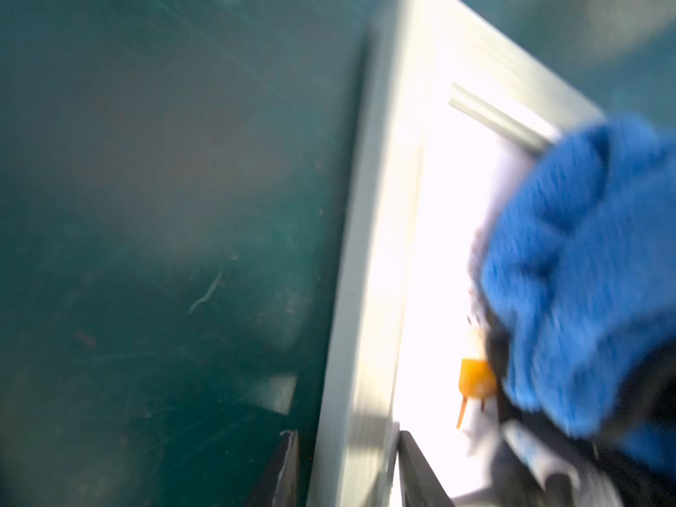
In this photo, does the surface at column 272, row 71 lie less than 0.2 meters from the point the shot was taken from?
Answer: Yes.
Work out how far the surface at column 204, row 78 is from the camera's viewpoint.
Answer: About 0.090 meters.
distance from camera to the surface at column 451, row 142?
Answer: About 0.114 meters.
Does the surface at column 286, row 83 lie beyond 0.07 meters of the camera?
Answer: Yes.
